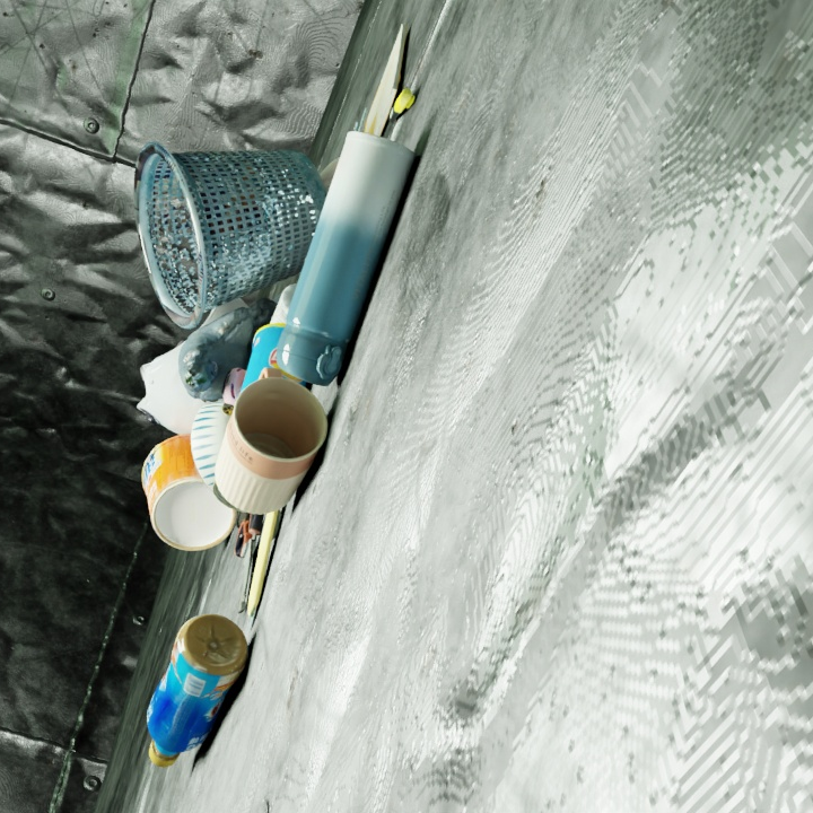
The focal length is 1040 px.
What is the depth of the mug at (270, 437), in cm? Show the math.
Opposite edges: (294, 381), (244, 513)
True size across the view ≈ 12.6 cm
Apparent size = sqrt((294 - 244)^2 + (513 - 381)^2) = 141 px
Distance = focal length * true size / apparent size = 1040 * 12.6 / 141 = 92.9 cm
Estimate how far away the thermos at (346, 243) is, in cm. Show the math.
Opposite edges: (383, 137), (299, 379)
True size across the view ≈ 22.6 cm
Apparent size = sqrt((383 - 299)^2 + (379 - 137)^2) = 256 px
Distance = focal length * true size / apparent size = 1040 * 22.6 / 256 = 91.8 cm
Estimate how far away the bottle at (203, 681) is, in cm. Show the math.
Opposite edges: (224, 615), (163, 767)
True size across the view ≈ 15.3 cm
Apparent size = sqrt((224 - 163)^2 + (767 - 615)^2) = 164 px
Distance = focal length * true size / apparent size = 1040 * 15.3 / 164 = 97.0 cm
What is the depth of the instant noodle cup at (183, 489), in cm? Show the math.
Opposite edges: (155, 445), (217, 546)
True size across the view ≈ 17.0 cm
Apparent size = sqrt((217 - 155)^2 + (546 - 445)^2) = 119 px
Distance = focal length * true size / apparent size = 1040 * 17.0 / 119 = 148.6 cm
